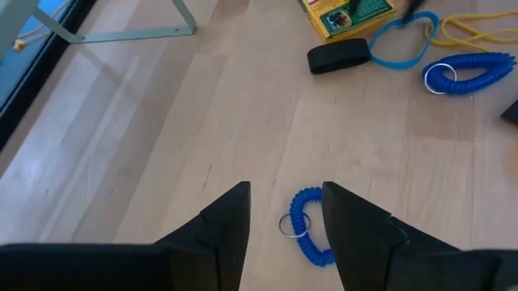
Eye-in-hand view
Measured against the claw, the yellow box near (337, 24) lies right.
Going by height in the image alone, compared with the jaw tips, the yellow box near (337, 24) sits higher.
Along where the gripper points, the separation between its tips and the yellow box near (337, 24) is 7.5 inches.
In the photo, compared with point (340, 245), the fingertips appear higher.
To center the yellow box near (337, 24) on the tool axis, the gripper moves 2.5 inches right and 3.2 inches up.
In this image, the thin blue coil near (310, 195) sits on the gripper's right.
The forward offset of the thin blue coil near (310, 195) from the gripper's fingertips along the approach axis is 3.4 inches.
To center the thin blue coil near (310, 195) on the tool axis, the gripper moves 1.1 inches right and 2.0 inches down.
